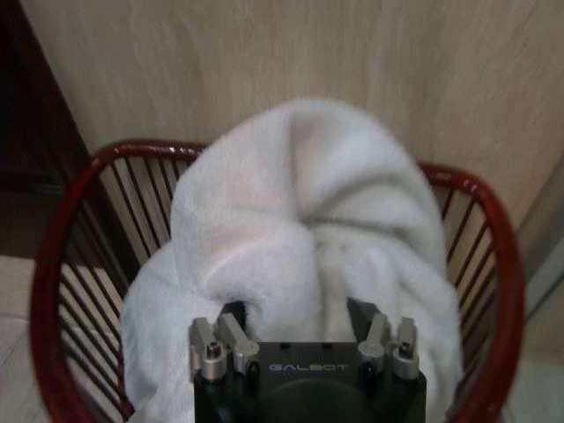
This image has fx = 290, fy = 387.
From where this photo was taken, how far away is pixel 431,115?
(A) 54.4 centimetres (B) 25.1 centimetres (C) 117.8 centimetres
B
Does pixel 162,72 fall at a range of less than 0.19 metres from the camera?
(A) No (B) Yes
A
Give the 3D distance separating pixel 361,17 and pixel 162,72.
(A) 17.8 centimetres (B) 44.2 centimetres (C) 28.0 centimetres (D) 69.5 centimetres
A
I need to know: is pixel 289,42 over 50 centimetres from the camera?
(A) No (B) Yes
A
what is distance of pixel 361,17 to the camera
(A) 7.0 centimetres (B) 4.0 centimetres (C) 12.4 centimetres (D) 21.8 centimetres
D
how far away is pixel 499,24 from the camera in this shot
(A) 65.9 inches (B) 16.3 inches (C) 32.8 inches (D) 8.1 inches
D
